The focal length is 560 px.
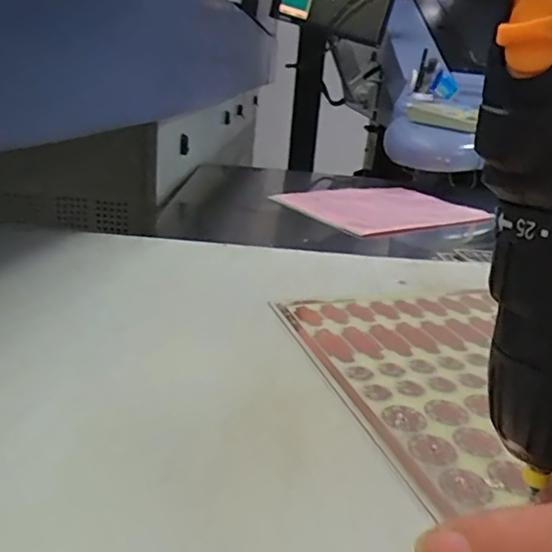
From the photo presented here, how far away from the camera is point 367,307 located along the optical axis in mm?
320

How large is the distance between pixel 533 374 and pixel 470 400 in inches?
3.97

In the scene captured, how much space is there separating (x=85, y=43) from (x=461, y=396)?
1.992ft

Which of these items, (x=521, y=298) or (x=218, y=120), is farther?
(x=218, y=120)

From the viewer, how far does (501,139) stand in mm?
130

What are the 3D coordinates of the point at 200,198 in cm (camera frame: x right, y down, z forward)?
(-13.7, -14.0, 101.9)

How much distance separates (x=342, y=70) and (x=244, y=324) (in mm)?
1282

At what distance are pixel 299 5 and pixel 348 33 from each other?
0.619ft

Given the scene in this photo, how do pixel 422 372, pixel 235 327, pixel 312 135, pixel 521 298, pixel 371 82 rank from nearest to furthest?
1. pixel 521 298
2. pixel 422 372
3. pixel 235 327
4. pixel 371 82
5. pixel 312 135

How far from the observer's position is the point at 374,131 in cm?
233.1

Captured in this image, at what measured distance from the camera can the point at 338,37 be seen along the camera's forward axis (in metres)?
1.488

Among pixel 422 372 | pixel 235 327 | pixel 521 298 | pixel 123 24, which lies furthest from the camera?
pixel 123 24

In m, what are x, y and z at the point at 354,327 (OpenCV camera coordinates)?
(0.041, 0.027, 0.295)

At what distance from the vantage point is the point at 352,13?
1.448m

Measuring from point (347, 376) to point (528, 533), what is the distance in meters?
0.139

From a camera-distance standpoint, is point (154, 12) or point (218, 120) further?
point (218, 120)

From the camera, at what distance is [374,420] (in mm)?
221

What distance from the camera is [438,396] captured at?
0.239m

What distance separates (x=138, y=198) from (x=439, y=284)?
1.854ft

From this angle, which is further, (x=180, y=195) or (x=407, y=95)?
(x=407, y=95)

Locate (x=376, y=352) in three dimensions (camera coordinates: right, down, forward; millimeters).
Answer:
(48, 37, 270)

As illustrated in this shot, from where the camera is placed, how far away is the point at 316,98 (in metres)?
2.112

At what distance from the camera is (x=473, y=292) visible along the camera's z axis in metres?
0.353
